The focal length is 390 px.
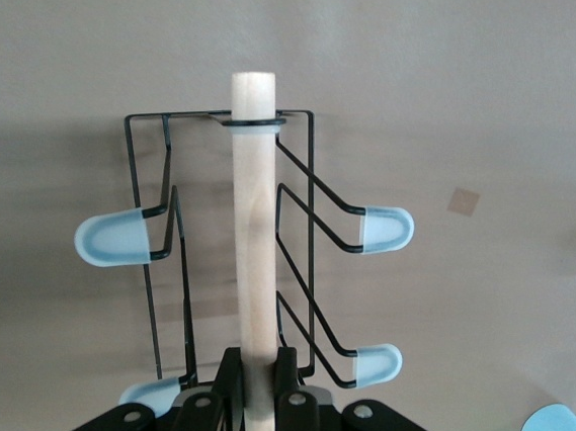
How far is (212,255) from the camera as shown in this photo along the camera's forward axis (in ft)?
1.115

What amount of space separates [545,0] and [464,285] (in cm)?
26.9

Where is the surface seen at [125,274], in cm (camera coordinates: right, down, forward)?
(-13.8, 5.0, 32.9)

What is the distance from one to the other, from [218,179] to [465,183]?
231mm

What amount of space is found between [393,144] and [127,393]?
11.00 inches

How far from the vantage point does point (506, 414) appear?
489mm

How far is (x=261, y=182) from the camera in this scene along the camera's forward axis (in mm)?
123

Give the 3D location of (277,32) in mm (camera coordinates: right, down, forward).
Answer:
(-8, -138, 298)

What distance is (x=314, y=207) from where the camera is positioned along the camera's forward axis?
34.6cm

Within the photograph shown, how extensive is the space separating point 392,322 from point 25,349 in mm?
341

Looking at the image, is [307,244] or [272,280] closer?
[272,280]

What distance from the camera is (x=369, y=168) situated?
0.347m

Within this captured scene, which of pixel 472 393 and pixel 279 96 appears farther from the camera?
pixel 472 393

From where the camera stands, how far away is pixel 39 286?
0.317 meters

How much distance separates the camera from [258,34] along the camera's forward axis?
296 mm

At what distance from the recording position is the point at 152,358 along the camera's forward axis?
35.8cm

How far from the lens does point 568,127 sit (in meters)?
0.379

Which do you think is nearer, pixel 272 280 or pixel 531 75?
pixel 272 280

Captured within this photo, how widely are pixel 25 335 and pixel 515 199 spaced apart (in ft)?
1.541

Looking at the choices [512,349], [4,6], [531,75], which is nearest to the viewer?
[4,6]

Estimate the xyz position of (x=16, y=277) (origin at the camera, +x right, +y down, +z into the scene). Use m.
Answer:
(-0.218, 0.050, 0.311)

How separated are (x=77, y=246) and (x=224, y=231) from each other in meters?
0.202

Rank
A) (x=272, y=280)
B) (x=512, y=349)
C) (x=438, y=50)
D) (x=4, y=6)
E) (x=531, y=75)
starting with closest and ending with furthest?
(x=272, y=280) → (x=4, y=6) → (x=438, y=50) → (x=531, y=75) → (x=512, y=349)
